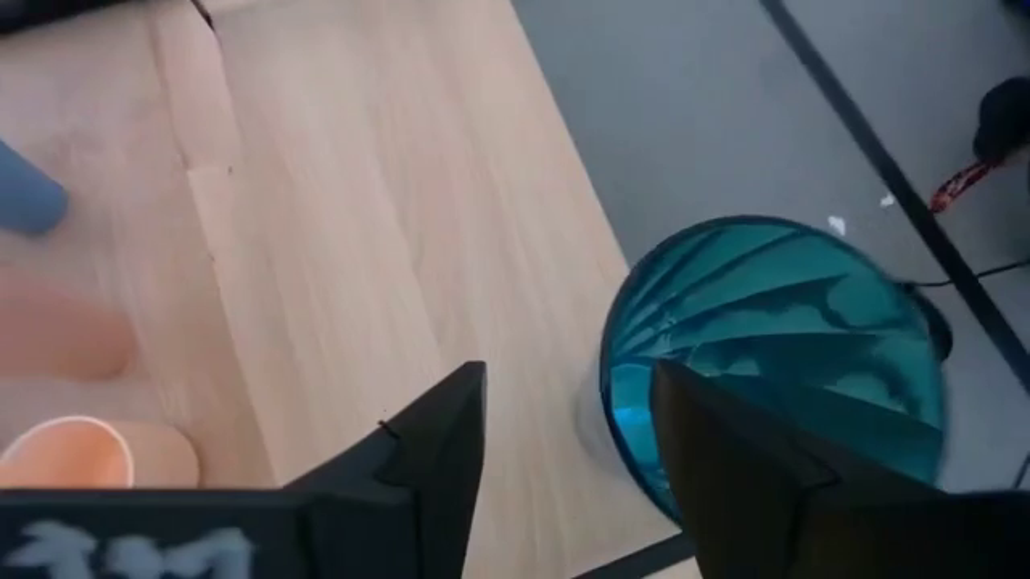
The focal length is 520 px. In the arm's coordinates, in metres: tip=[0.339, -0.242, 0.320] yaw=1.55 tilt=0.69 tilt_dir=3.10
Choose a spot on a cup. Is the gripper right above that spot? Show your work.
Cup: at (76, 451)
Going straight down, the gripper lands at: (529, 435)
Gap right in the picture ≈ -0.302 m
Gap up in the picture ≈ -0.008 m
Picture right, in the arm's axes = (cos(yaw), sin(yaw)) = (cos(1.55), sin(1.55)) = (0.021, 1.000)
Picture up, in the arm's axes = (-sin(yaw), cos(yaw)) = (-1.000, 0.021)
Move = gap right · picture right + gap up · picture up = -0.302 · (0.021, 1.000) + (-0.008) · (-1.000, 0.021) = (0.002, -0.302) m
Goal = tip + move = (0.339, -0.242) + (0.002, -0.302) = (0.341, -0.544) m
Distance to move = √(0.002² + (-0.302)²) = 0.302 m
Lined up (within 0.02 m)? 0.302 ≥ 0.02, so no
